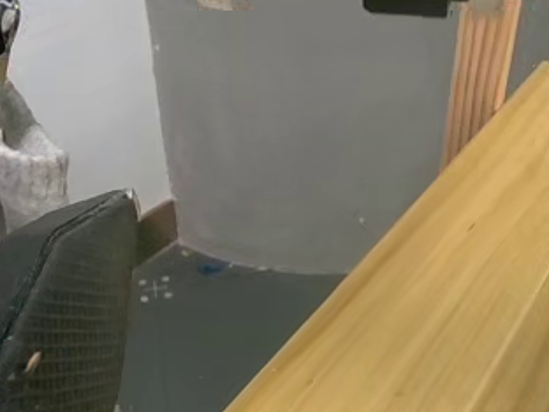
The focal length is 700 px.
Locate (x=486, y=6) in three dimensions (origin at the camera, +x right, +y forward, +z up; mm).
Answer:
(71, 225, 66)

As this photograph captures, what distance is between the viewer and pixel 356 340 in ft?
1.266

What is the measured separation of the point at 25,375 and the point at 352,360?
1.053 ft

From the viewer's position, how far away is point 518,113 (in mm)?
552

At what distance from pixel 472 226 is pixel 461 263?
0.036 metres

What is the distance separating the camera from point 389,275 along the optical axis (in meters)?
0.420

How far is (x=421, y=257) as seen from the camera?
1.413 feet

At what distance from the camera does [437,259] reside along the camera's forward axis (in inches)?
16.88

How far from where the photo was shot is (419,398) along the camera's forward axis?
0.358 metres

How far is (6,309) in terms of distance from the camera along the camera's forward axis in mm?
72

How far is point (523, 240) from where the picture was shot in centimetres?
43.9

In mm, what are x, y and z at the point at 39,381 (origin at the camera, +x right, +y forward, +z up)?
(-23, 71, -17)

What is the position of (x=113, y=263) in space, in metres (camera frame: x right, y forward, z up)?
(-0.022, 0.098, -0.008)

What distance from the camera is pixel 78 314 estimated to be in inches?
3.23
